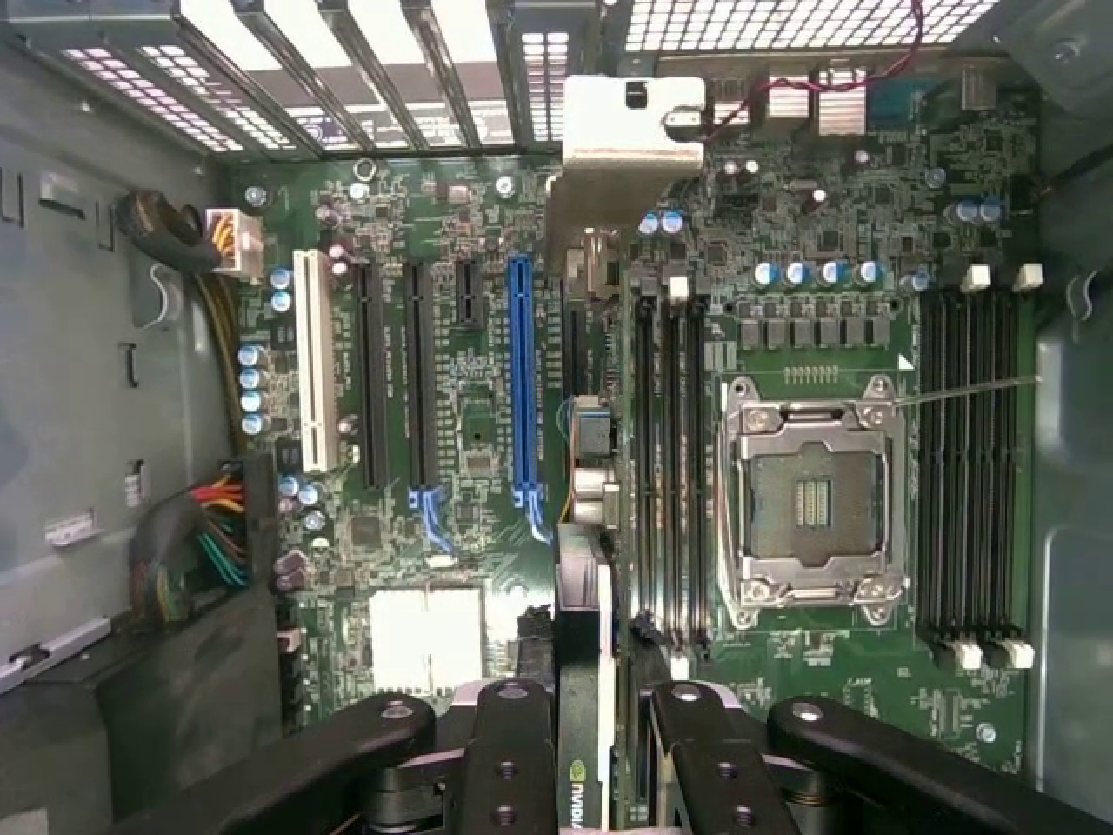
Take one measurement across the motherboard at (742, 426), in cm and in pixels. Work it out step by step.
Actual size ≈ 31.5 cm
Opposite edges: (245, 419), (1031, 431)
Size in the image = √((1031 - 245)² + (431 - 419)²) = 786 px
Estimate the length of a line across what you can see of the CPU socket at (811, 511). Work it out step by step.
Actual size ≈ 8.3 cm
Opposite edges: (809, 401), (813, 606)
Size in the image = √((813 - 809)² + (606 - 401)²) = 205 px
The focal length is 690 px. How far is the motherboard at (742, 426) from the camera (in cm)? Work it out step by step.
Distance from the camera = focal length · actual size / size in the image = 690 · 31.5 / 786 = 27.7 cm
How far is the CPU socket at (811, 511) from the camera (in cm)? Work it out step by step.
Distance from the camera = focal length · actual size / size in the image = 690 · 8.3 / 205 = 27.9 cm
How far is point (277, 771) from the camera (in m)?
0.085
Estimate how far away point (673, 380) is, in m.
0.273
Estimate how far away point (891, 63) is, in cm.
24.0
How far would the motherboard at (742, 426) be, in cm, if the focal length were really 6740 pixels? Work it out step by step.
Distance from the camera = focal length · actual size / size in the image = 6740 · 31.5 / 786 = 270.1 cm
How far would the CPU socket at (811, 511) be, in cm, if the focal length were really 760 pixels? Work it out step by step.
Distance from the camera = focal length · actual size / size in the image = 760 · 8.3 / 205 = 30.8 cm
